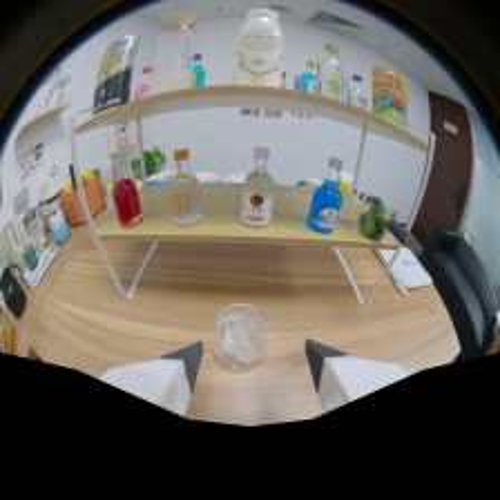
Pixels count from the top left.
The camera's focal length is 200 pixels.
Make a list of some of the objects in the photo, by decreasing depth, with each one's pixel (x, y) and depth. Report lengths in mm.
1. green potted plant: [155, 159]; 1171 mm
2. white notebook: [407, 268]; 410 mm
3. wooden two-tier shelf: [222, 224]; 253 mm
4. clear glass with ice: [239, 331]; 245 mm
5. blue liquor bottle: [327, 204]; 222 mm
6. clear liquor bottle: [257, 195]; 218 mm
7. glass jar: [126, 197]; 214 mm
8. clear liquor bottle: [186, 188]; 212 mm

